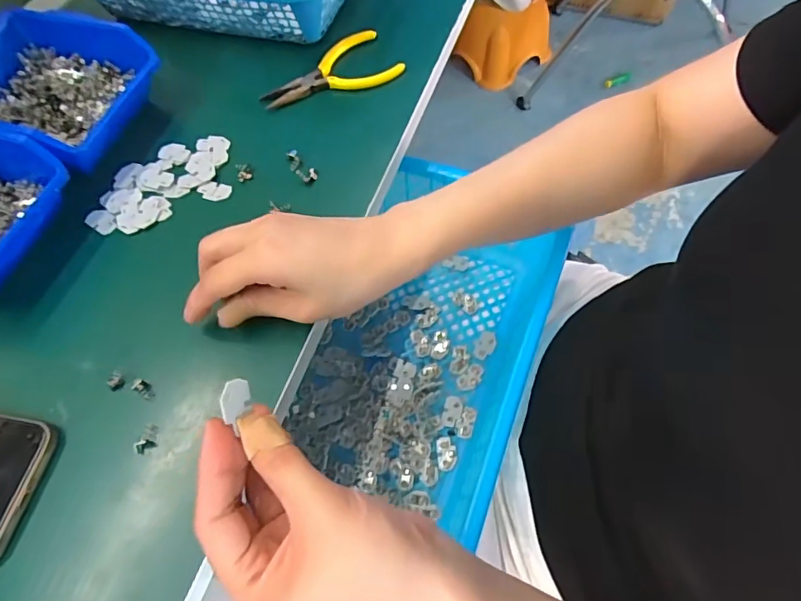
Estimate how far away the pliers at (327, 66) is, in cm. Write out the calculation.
Opposite edges: (266, 108), (403, 62)
Actual size across the line of sight ~ 12.8 cm
Apparent size = sqrt((403 - 266)**2 + (108 - 62)**2) = 145 px
Focal length ~ 500 px
Distance = focal length * actual size / apparent size = 500 * 12.8 / 145 = 44.1 cm
